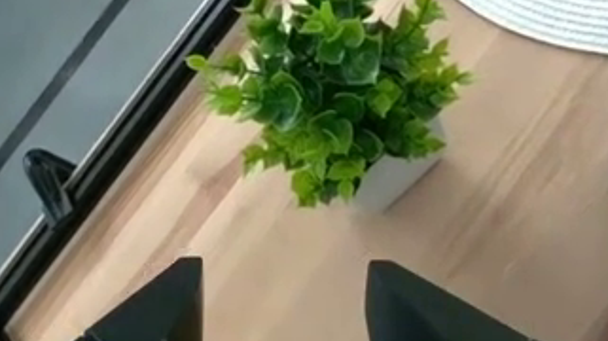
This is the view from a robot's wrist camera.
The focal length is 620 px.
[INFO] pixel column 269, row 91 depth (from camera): 271 millimetres
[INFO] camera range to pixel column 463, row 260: 348 millimetres
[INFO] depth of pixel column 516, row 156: 357 millimetres
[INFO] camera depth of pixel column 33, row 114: 1954 millimetres
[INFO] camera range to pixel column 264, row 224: 407 millimetres
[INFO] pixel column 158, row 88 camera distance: 474 millimetres
